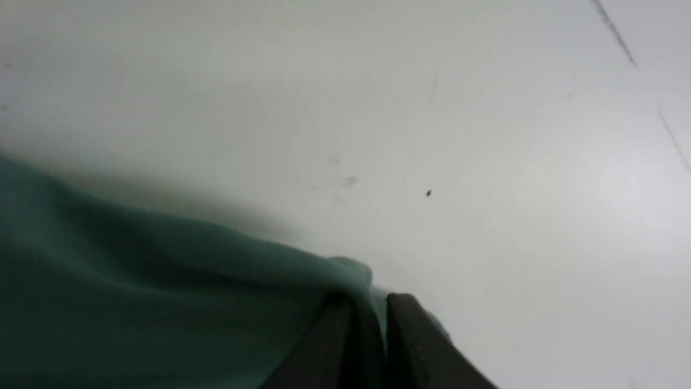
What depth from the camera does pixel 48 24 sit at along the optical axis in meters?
0.14

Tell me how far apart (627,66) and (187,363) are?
0.17m

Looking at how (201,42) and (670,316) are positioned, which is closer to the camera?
(201,42)

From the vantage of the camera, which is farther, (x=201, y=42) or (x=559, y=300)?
(x=559, y=300)

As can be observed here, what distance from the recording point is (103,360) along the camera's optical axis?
5.74 inches

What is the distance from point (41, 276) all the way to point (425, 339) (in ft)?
0.37

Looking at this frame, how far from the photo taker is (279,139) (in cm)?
15.3

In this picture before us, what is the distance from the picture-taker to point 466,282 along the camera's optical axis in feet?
0.56

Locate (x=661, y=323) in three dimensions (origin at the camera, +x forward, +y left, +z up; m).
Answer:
(0.181, -0.112, -0.044)

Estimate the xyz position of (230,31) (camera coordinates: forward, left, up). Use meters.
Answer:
(0.146, 0.037, 0.051)

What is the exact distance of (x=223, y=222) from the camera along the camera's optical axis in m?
0.16

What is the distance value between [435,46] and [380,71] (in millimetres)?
19

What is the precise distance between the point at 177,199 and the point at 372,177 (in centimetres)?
6.2

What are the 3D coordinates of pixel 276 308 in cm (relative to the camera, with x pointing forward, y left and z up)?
(14.6, 2.4, -3.1)

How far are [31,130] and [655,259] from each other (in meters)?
0.21

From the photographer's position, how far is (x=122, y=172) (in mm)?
151

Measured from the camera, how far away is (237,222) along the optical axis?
15.8 centimetres

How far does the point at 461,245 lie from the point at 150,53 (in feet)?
0.38

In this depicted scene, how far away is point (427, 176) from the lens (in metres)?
0.16

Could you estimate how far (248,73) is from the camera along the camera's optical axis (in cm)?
14.8
